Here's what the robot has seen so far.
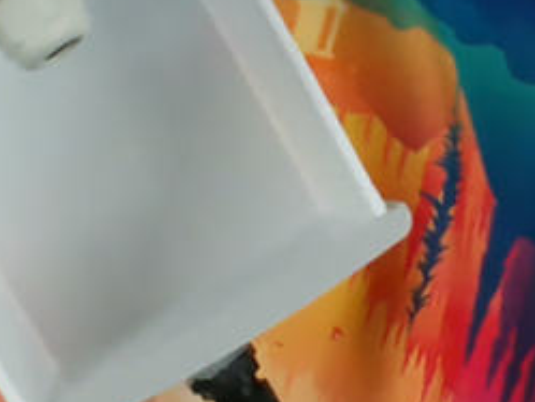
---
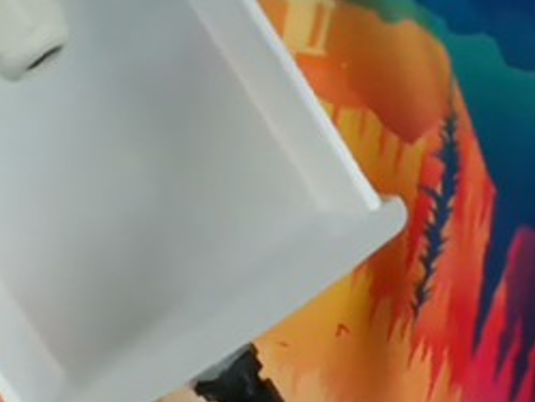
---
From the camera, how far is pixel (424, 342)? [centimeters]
Pixel (424, 342) sits about 44.7 centimeters away.

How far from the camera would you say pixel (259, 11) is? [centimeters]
Around 35.0 centimeters.

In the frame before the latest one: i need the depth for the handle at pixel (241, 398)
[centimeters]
Roughly 36.6 centimeters.

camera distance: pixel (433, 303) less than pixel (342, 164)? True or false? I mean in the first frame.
false

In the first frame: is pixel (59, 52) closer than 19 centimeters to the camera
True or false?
false

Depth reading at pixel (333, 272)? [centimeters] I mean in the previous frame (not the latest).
It's roughly 36.3 centimeters from the lens.

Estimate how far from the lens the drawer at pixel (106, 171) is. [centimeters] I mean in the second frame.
The camera is 42.8 centimeters from the drawer at pixel (106, 171).

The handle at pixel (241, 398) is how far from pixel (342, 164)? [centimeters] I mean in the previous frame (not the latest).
roughly 9.6 centimeters

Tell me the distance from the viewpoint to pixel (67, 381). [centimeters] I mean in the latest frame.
Depth: 41.9 centimeters.

